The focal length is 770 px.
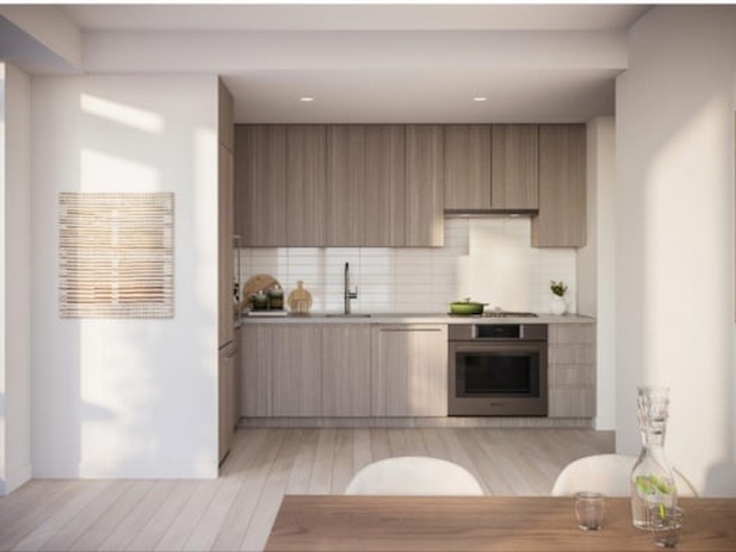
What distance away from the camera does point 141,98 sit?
16.0 ft

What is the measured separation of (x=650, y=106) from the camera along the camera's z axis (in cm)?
435

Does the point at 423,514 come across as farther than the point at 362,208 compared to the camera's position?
No

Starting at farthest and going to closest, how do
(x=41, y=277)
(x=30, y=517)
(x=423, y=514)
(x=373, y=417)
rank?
1. (x=373, y=417)
2. (x=41, y=277)
3. (x=30, y=517)
4. (x=423, y=514)

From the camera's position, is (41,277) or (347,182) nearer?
(41,277)

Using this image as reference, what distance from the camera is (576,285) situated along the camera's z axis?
22.9ft

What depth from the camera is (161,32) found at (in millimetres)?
4743

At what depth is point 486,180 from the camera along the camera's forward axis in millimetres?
6652

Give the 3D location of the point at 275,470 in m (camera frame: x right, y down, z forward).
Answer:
(-0.61, 1.29, 5.09)

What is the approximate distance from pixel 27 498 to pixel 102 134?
225 centimetres

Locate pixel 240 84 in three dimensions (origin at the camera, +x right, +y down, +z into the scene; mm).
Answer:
(-852, -1283, 5146)

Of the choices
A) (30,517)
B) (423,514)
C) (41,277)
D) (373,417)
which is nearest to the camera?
(423,514)

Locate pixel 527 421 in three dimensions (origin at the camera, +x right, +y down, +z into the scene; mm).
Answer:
(1321, 1206, 6442)

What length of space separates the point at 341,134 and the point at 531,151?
5.37 feet

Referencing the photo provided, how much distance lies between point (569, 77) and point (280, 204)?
8.78ft

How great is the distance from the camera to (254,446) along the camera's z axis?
5760mm

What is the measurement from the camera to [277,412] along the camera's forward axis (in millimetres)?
6329

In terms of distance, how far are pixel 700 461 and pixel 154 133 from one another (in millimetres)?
3626

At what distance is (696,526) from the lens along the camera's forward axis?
1.81 m

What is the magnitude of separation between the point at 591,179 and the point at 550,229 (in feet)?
1.75

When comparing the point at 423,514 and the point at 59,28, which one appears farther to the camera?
the point at 59,28

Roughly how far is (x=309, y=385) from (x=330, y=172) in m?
1.82

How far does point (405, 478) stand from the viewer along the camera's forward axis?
2.29 metres
